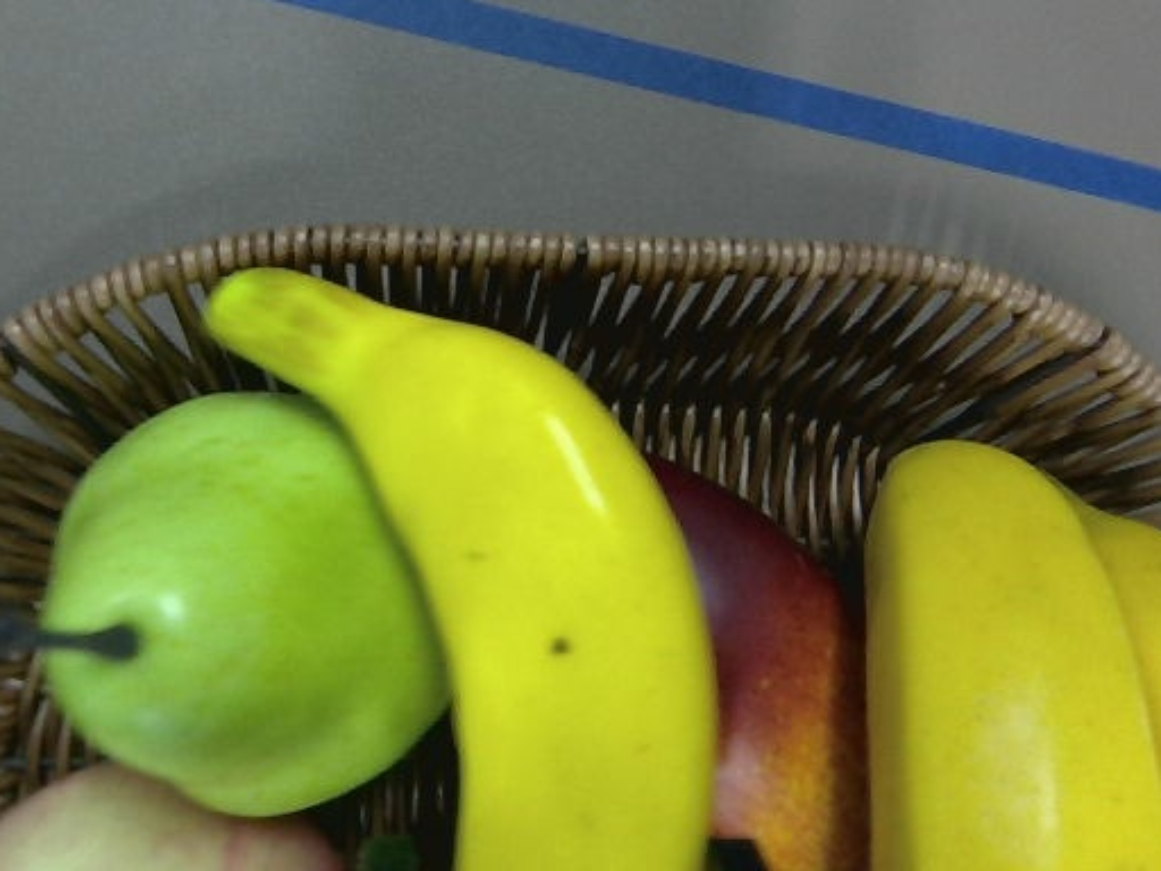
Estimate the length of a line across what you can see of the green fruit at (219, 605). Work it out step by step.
Real span ≈ 6.7 cm
Edges: (134, 431), (316, 804)
Span in pixels = √((316 - 134)² + (804 - 431)²) = 415 px
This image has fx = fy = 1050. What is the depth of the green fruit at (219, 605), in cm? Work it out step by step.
Depth = focal length · real span / span in pixels = 1050 · 6.7 / 415 = 17.0 cm
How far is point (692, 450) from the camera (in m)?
0.23
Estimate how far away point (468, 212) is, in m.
0.23
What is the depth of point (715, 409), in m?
0.23
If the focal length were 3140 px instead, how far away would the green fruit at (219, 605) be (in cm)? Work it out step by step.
Depth = focal length · real span / span in pixels = 3140 · 6.7 / 415 = 50.7 cm
